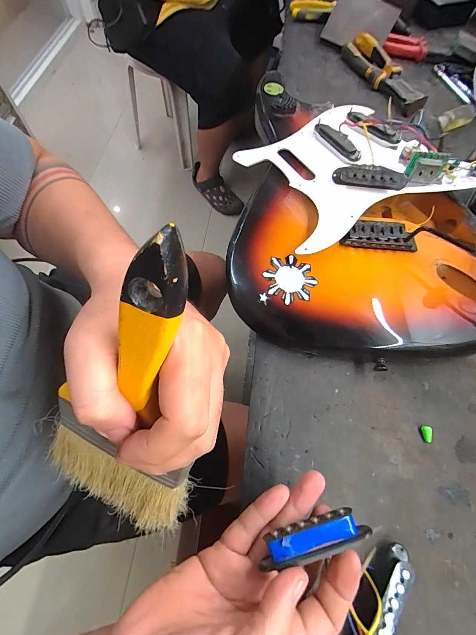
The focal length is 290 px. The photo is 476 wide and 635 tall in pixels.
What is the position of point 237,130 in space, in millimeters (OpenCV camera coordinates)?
(-2, -697, 1088)

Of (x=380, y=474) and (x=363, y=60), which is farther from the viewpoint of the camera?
(x=363, y=60)

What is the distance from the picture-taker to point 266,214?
13.06 inches

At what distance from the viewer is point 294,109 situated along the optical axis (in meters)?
0.411

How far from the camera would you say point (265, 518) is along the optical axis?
0.710 feet

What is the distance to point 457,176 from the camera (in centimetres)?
34.3

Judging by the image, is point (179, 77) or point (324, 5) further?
point (179, 77)

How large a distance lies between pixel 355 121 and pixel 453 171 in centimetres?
13.6

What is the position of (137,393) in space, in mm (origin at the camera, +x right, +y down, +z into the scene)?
(-55, 41, 159)

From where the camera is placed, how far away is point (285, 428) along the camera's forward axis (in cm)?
28.2

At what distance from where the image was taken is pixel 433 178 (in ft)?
1.098

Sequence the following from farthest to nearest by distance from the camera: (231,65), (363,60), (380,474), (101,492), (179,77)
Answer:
(179,77) → (231,65) → (363,60) → (380,474) → (101,492)

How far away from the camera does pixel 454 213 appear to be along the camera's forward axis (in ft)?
1.204

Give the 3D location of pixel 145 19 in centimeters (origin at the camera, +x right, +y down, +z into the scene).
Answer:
(-28.2, -90.2, 88.2)

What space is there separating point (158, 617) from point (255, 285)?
26.4 cm

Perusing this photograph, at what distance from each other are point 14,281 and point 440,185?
46.4 cm

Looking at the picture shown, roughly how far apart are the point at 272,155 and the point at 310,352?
251mm

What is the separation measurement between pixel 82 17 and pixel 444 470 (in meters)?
2.790

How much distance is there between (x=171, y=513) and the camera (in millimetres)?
218

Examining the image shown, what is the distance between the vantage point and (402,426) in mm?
289

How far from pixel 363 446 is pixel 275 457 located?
8.5 cm

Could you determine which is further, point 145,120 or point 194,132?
point 145,120

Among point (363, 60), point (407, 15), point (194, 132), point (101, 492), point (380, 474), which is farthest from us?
point (194, 132)
